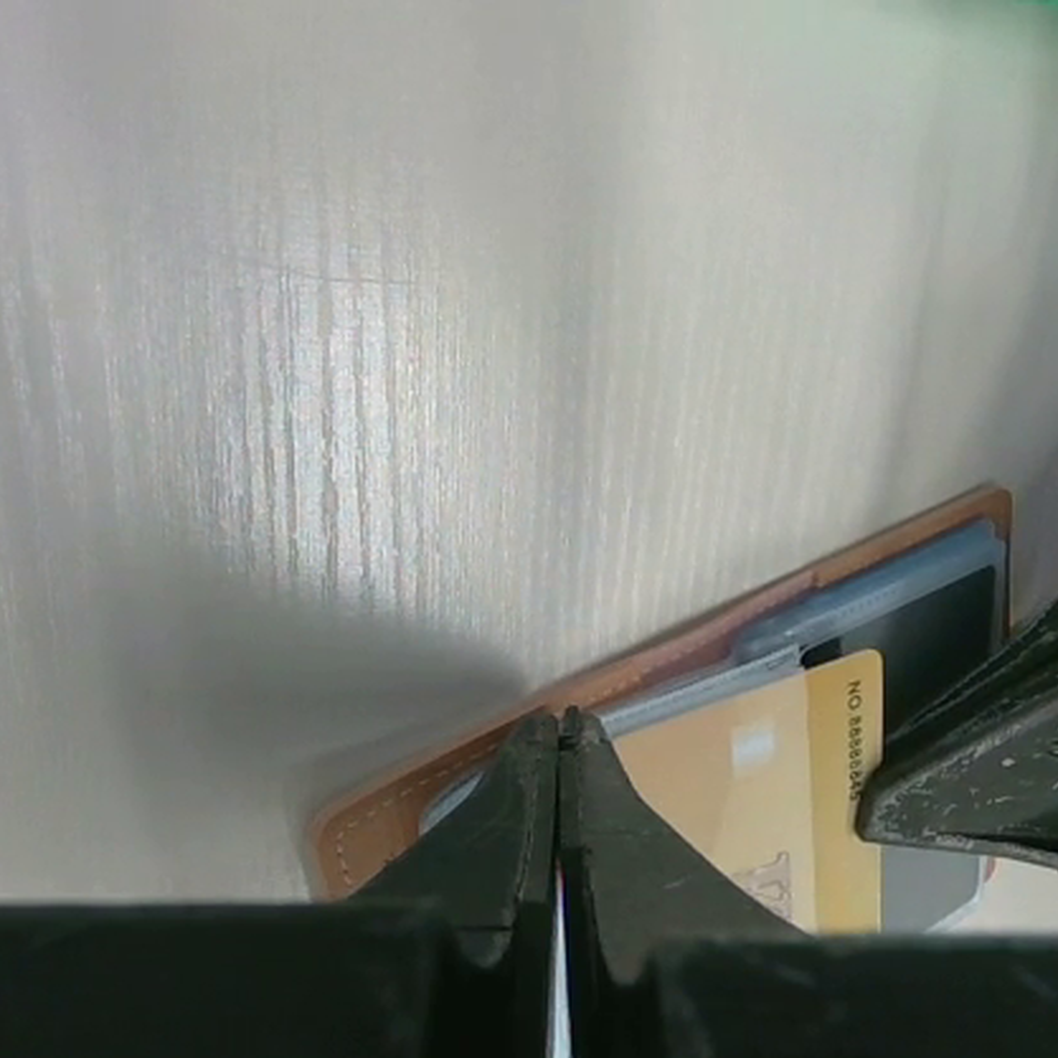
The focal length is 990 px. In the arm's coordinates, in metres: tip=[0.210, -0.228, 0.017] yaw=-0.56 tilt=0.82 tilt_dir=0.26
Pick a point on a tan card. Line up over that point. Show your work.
Tan card: at (757, 775)
Spot straight below the gripper: (532, 722)
Error right in the image: about 0.040 m
Error up in the image: about -0.016 m
Image right, in the arm's axes = (cos(yaw), sin(yaw)) = (cos(-0.56), sin(-0.56)) = (0.847, -0.531)
Image up, in the arm's axes = (-sin(yaw), cos(yaw)) = (0.531, 0.847)
Move = error right * image right + error up * image up = 0.040 * (0.847, -0.531) + (-0.016) * (0.531, 0.847) = (0.025, -0.035) m
Goal = tip + move = (0.210, -0.228) + (0.025, -0.035) = (0.235, -0.263) m
Length of the move = sqrt(0.025^2 + (-0.035)^2) = 0.043 m
Lined up before moving (within 0.02 m)? 0.043 >= 0.02, so no
